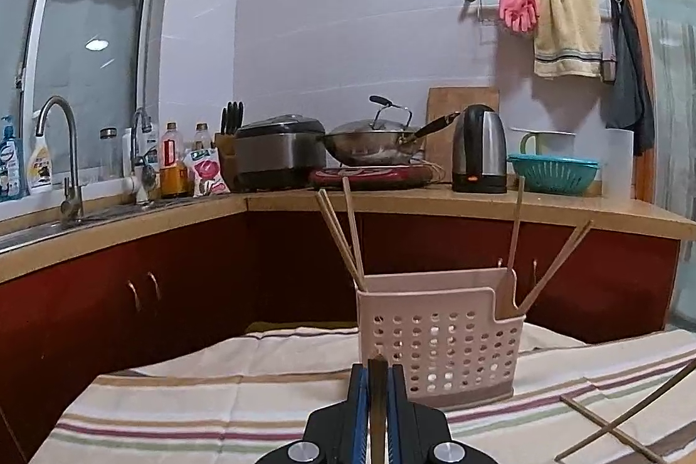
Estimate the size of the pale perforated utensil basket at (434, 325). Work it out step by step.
Real span ≈ 15.5 cm
Edges: (438, 272), (446, 407)
Span in the image = √((446 - 438)² + (407 - 272)²) = 135 px
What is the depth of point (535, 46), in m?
1.043
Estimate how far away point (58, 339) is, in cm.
52.7
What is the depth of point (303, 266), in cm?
101.7
